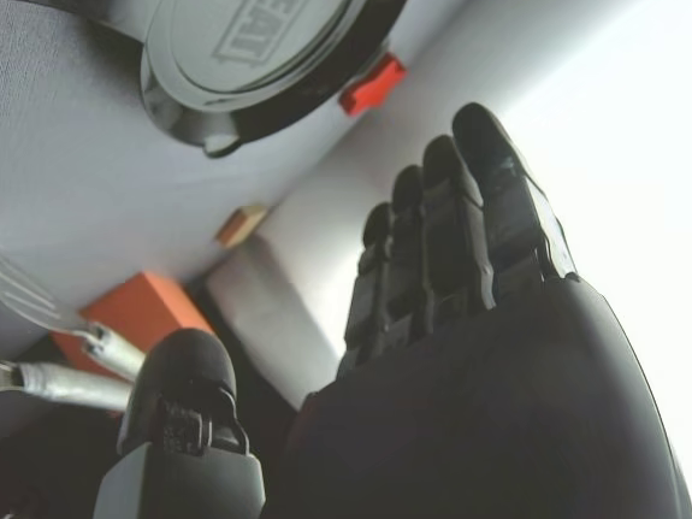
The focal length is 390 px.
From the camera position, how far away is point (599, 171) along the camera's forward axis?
369 mm

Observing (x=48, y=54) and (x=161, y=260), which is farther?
(x=161, y=260)

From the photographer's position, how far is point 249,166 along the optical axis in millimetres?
361

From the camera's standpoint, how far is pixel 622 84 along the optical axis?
33.5cm

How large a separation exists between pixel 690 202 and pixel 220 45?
0.411 m

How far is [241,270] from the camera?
0.563 meters

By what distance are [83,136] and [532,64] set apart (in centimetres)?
35.0

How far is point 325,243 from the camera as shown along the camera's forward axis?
19.99 inches

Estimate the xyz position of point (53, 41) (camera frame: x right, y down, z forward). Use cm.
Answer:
(-10.7, -8.0, 15.7)

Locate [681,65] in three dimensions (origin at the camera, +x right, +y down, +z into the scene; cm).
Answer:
(28.2, -16.4, 31.3)

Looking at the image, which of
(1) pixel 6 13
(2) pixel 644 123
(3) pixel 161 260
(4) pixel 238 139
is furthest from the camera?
(3) pixel 161 260

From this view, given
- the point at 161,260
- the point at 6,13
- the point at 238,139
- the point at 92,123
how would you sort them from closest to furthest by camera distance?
the point at 6,13 < the point at 92,123 < the point at 238,139 < the point at 161,260

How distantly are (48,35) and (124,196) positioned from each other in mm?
137

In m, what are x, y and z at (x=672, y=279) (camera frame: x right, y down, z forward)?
(0.334, 0.020, 0.376)

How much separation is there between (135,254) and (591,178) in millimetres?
433

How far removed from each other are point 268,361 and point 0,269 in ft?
1.125

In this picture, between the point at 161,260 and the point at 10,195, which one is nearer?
the point at 10,195

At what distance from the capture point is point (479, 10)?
0.351 metres

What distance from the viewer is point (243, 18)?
204 millimetres

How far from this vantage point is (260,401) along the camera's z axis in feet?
1.778

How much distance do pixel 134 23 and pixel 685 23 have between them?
0.398 metres

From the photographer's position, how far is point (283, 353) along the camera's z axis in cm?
55.2
